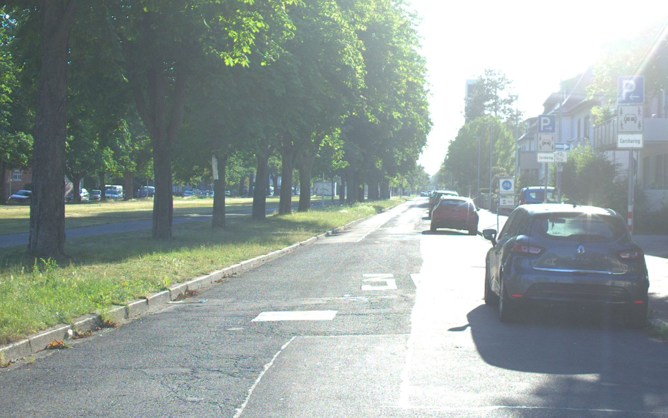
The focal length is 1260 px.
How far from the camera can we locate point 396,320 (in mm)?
16307

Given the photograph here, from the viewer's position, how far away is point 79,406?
32.3 feet

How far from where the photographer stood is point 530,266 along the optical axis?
14.7m

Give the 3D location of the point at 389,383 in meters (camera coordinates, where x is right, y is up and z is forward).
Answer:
(0.48, -1.49, 10.85)

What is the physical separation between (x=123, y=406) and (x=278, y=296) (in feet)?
37.3

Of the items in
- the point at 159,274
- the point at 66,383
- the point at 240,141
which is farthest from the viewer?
the point at 240,141

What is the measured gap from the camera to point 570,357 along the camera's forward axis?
1287cm

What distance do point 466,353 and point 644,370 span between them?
6.01 ft

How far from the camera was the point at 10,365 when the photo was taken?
11.5m

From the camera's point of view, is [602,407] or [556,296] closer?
[602,407]

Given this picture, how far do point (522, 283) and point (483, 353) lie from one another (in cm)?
189

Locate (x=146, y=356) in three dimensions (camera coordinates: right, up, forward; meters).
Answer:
(-1.95, -1.52, 13.10)

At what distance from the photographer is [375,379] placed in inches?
432

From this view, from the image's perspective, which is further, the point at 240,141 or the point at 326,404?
the point at 240,141

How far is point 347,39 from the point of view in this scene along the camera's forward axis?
4126cm

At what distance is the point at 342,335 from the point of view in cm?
1469

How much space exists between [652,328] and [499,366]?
347 centimetres

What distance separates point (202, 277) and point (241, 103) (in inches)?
599

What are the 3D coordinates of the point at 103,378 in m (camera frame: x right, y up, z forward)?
(-2.11, -1.54, 11.49)

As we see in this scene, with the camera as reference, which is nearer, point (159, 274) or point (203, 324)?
point (203, 324)

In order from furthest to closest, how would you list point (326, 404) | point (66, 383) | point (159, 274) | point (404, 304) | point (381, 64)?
point (381, 64), point (159, 274), point (404, 304), point (66, 383), point (326, 404)

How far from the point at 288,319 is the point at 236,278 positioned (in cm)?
766

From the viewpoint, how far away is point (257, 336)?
14.9 meters
